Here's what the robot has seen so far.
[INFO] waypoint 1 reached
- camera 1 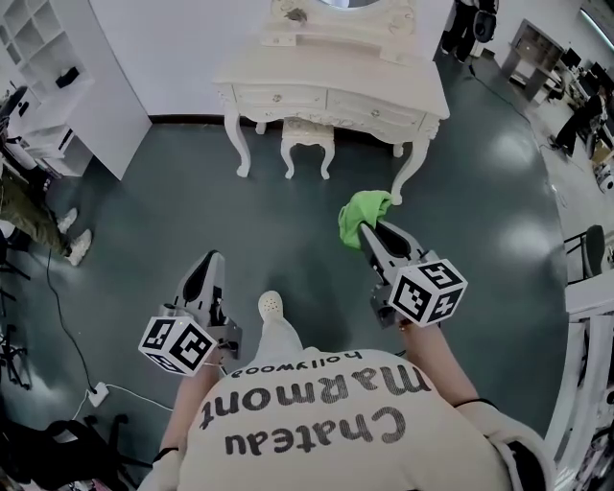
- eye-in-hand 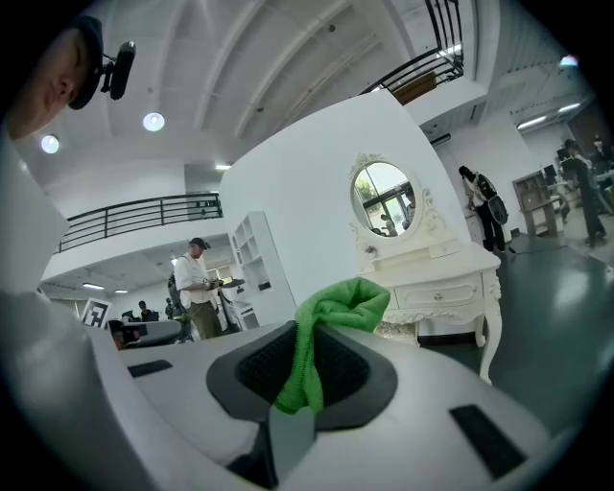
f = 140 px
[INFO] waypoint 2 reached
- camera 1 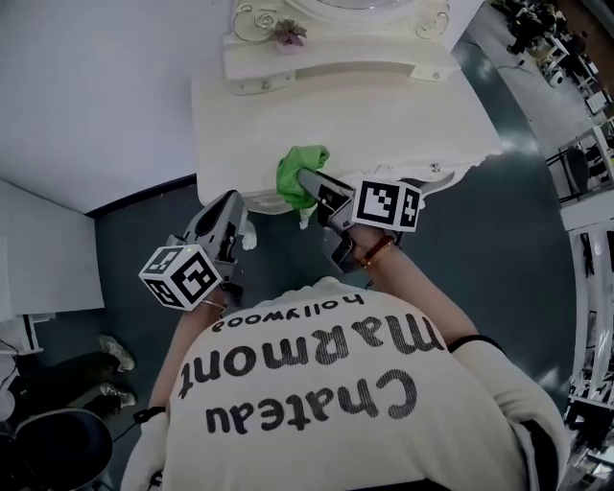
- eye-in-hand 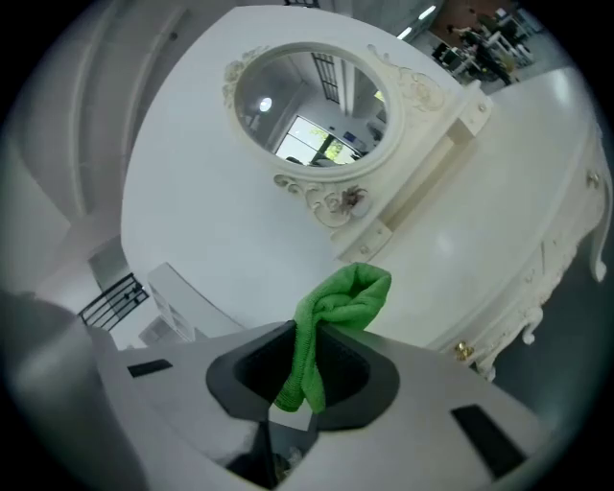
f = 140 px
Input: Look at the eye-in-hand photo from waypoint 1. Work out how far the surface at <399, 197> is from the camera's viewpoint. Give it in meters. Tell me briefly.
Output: Close to 0.9 metres.
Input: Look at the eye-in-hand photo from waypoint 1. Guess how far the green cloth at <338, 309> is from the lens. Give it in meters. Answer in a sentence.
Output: I'd estimate 0.1 metres.
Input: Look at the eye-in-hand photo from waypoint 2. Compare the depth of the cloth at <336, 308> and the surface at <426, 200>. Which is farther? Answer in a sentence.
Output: The surface at <426, 200> is further away.
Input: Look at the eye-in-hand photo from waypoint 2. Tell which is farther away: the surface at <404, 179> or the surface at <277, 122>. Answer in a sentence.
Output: The surface at <277, 122> is further.
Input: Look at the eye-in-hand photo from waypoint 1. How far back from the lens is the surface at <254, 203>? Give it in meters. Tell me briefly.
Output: Roughly 2.3 metres.
